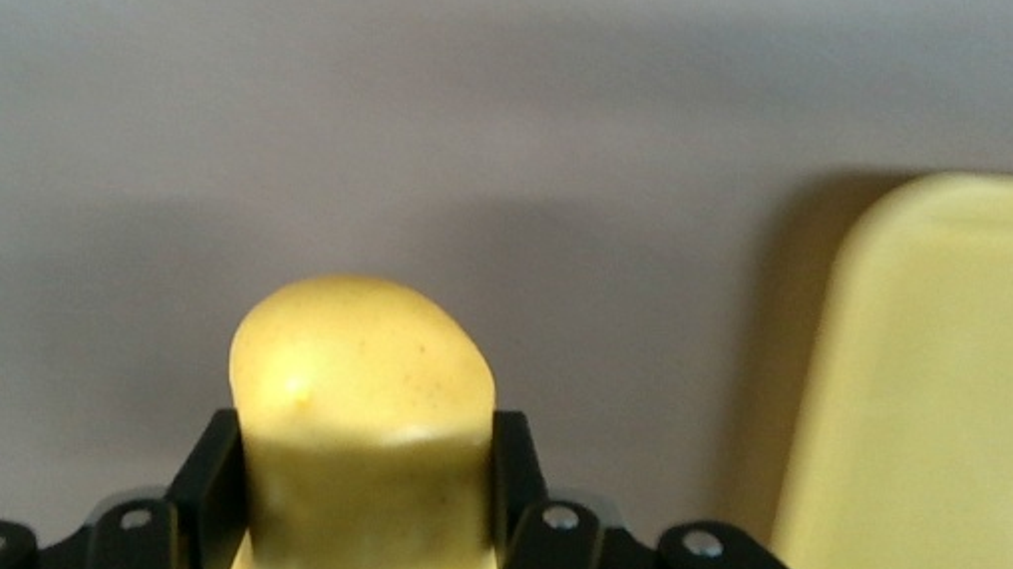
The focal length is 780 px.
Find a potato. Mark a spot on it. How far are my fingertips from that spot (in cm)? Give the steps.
Where the fingertips would meet: at (370, 484), depth ≈ 16.4 cm
Potato: at (361, 392), depth ≈ 13.3 cm
Ahead = object depth - fingertip depth = 13.3 - 16.4 = -3.1 cm
Right of the fingertips ≈ 0.0 cm
Down from the fingertips ≈ -2.8 cm
Distance = √(ahead² + right² + down²) = √((-3.1)² + 0.0² + (-2.8)²) = 4.2 cm
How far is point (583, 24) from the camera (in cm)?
25.2
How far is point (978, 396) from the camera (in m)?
0.29
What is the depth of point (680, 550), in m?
0.11
